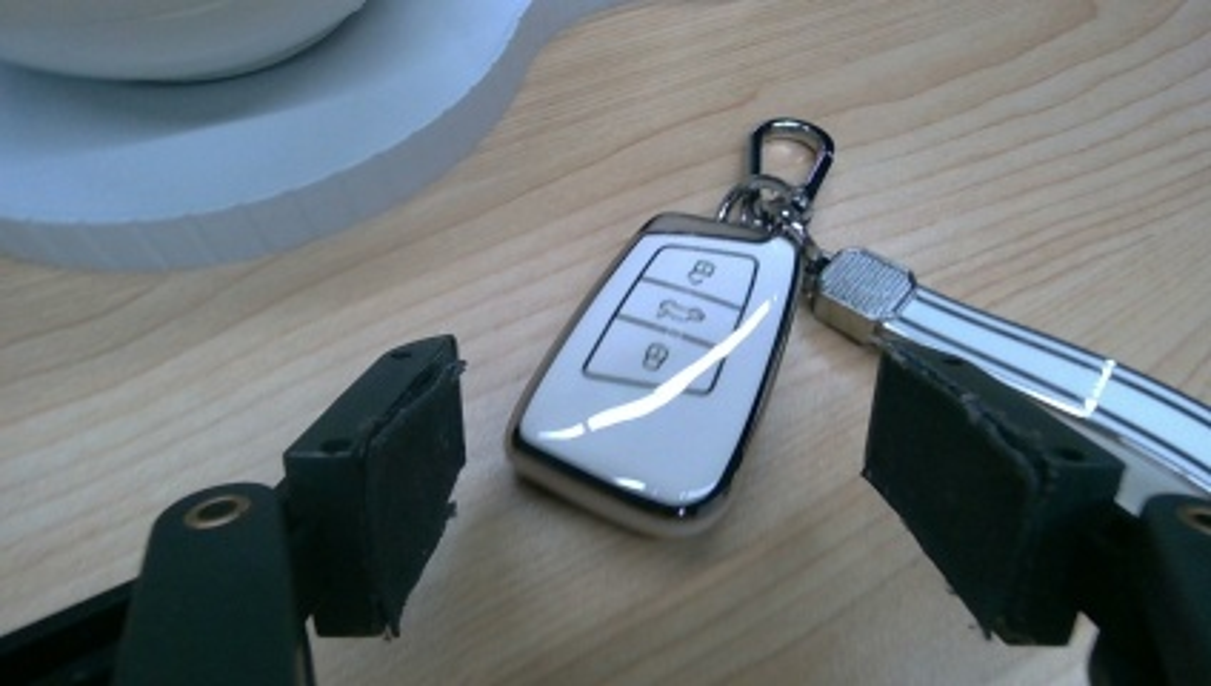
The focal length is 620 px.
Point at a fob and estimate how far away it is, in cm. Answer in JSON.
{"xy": [638, 413], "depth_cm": 10.6}
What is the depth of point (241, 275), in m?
0.14
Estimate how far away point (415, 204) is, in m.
0.15
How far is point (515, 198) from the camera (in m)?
0.15
